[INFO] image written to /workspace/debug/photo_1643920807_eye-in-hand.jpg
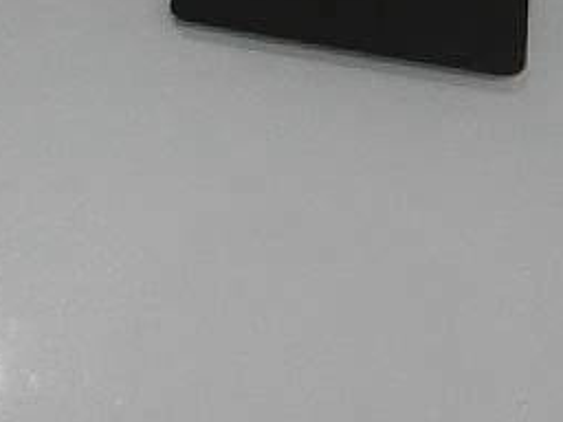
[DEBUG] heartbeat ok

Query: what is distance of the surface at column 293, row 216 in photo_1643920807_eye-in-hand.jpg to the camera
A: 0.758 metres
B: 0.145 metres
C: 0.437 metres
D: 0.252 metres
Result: C
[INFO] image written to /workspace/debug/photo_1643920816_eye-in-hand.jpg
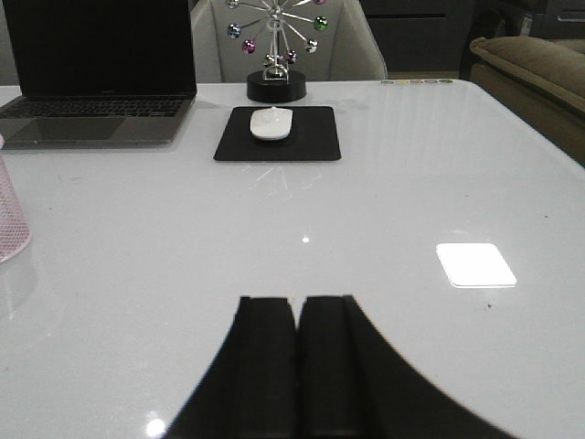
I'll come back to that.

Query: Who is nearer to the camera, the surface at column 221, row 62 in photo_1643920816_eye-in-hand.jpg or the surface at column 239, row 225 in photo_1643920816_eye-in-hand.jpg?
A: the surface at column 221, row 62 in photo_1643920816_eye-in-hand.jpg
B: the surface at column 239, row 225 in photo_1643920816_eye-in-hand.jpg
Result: B
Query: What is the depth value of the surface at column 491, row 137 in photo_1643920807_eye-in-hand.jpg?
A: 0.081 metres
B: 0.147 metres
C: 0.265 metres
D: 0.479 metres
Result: D
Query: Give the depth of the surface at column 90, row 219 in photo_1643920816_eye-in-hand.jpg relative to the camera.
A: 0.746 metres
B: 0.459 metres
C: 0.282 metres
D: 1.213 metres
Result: B
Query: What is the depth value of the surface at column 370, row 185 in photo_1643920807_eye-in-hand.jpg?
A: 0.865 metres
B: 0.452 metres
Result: B
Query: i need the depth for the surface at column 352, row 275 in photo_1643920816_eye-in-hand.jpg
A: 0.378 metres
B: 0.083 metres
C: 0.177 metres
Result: A
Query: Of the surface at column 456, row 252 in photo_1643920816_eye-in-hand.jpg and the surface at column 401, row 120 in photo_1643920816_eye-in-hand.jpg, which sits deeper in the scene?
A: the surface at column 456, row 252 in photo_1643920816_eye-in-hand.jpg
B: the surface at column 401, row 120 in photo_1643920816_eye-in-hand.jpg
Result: B
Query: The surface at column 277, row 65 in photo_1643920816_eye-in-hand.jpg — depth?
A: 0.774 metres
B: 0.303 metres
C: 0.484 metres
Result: A
